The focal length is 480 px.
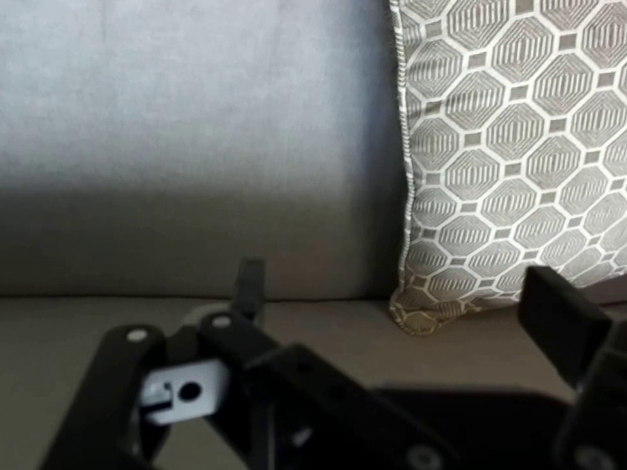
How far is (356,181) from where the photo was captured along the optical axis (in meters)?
0.50

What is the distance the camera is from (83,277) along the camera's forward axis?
0.45 m

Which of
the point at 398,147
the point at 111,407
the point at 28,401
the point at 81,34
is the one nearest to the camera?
the point at 111,407

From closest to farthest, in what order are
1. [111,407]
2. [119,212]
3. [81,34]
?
[111,407] < [81,34] < [119,212]

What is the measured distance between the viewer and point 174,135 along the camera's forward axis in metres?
0.43

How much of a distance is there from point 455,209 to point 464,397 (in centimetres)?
37.1

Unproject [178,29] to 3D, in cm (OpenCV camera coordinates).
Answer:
(-11.5, -17.5, 40.5)

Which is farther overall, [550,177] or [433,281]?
[433,281]

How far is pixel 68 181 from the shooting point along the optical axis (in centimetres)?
41.8

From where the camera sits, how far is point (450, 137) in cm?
41.2

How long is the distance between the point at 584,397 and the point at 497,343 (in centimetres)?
48.3

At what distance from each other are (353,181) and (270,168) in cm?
8.9

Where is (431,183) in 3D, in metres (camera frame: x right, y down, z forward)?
(0.107, -0.047, 0.443)

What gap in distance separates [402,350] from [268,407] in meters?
0.41

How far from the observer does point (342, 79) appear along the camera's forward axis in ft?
1.51

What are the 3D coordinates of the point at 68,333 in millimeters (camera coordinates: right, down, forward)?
(-212, 86, 406)

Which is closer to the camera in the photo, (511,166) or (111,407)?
(111,407)

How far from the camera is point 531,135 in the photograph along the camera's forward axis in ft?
1.32

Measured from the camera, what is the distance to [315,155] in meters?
0.48

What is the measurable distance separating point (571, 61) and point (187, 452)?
1.305ft

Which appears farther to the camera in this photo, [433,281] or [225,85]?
[433,281]

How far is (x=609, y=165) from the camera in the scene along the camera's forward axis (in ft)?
1.38

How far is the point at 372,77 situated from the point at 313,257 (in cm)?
19.2
